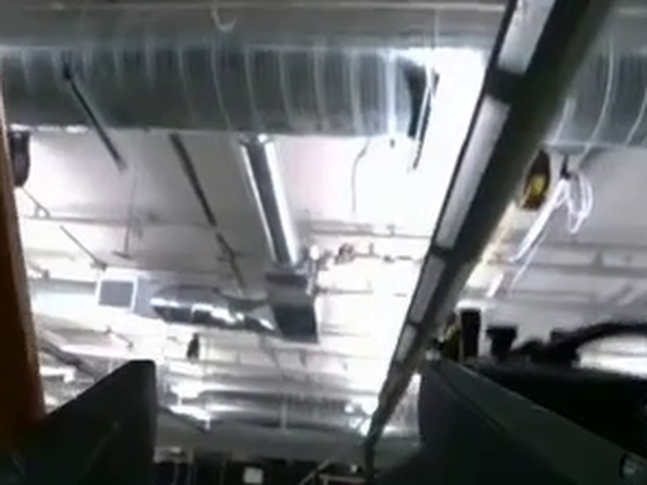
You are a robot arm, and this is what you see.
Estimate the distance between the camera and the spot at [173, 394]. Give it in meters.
5.75
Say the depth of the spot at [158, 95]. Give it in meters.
2.64
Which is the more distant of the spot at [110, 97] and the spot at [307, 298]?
spot at [307, 298]
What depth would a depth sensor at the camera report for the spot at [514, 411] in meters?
0.09
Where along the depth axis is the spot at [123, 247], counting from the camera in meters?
5.14
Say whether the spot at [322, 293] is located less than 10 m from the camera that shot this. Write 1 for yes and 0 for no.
1
